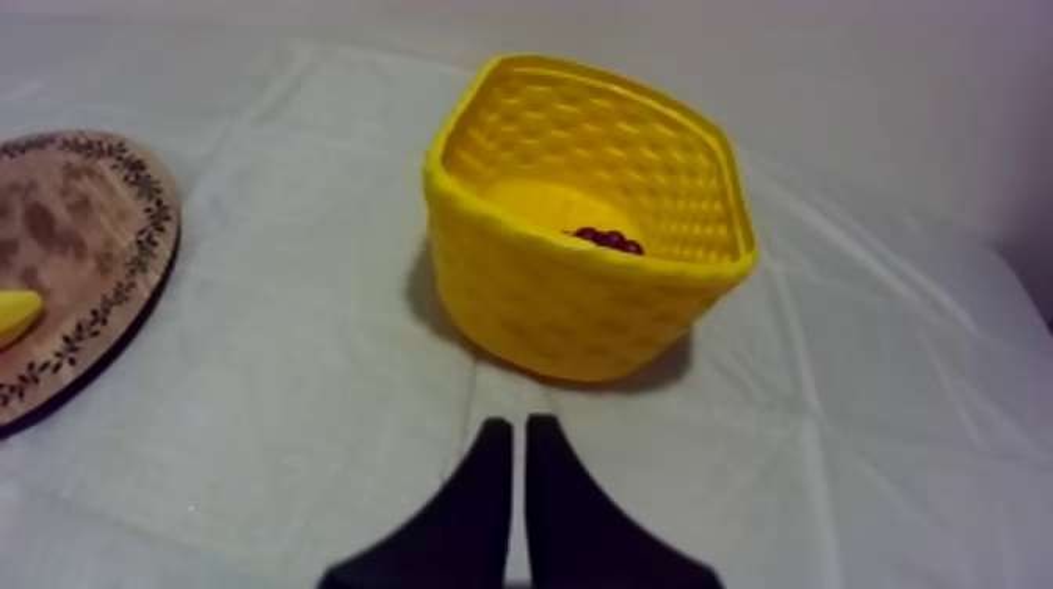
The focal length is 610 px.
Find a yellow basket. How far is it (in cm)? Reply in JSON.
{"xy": [568, 149], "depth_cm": 46.3}
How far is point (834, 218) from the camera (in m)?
0.585
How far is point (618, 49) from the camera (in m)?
0.597
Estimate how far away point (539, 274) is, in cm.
28.1
